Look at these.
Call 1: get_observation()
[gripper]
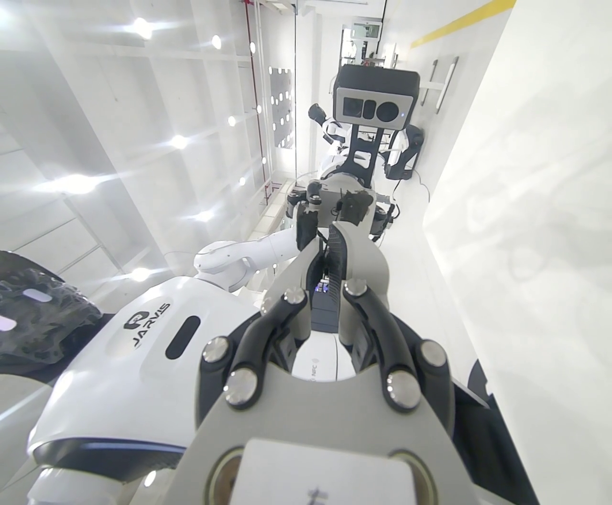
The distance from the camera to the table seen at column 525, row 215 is twenty-nine centimetres.
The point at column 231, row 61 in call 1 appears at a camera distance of five hundred eighty-four centimetres.
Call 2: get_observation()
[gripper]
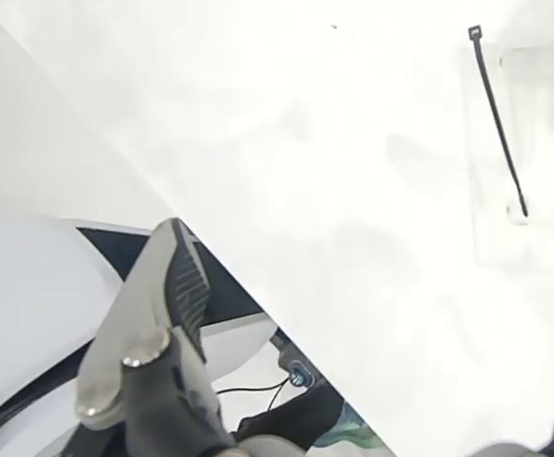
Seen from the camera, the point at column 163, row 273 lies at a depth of eleven centimetres.
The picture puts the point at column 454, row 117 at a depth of nineteen centimetres.
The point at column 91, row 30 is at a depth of thirty-eight centimetres.
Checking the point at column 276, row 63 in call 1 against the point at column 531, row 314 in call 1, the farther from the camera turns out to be the point at column 276, row 63 in call 1.
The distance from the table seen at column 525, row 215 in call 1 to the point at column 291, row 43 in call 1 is eight hundred ninety-one centimetres.
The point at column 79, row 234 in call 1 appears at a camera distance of three hundred seventy-seven centimetres.
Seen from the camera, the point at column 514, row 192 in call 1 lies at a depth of thirty-two centimetres.
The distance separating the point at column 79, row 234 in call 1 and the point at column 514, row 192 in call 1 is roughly five hundred seventy-seven centimetres.
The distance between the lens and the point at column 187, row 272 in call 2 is eleven centimetres.
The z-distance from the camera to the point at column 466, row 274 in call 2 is twenty-two centimetres.
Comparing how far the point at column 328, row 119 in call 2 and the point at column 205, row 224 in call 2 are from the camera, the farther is the point at column 205, row 224 in call 2.
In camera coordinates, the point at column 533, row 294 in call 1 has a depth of twenty-seven centimetres.
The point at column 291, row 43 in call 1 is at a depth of six hundred seventy-two centimetres.
